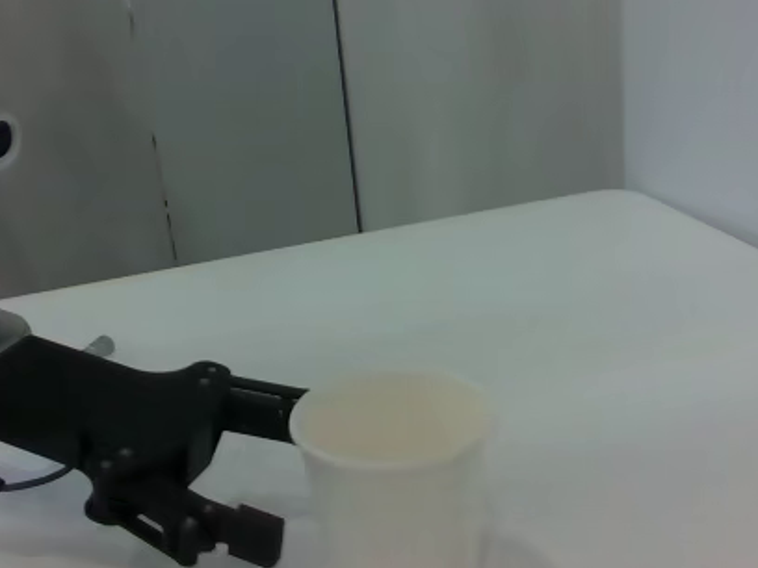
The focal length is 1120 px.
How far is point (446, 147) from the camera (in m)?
1.428
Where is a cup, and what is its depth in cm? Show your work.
Position in the image: (391, 442)
Edge pixels: (314, 508), (483, 508)
Size in the image = 483 - 314 = 169 px
Real size ≈ 6.2 cm
Distance = focal length · real size / size in the image = 1120 · 6.2 / 169 = 41.1 cm
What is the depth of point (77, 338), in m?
0.703
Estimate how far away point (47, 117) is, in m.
1.676
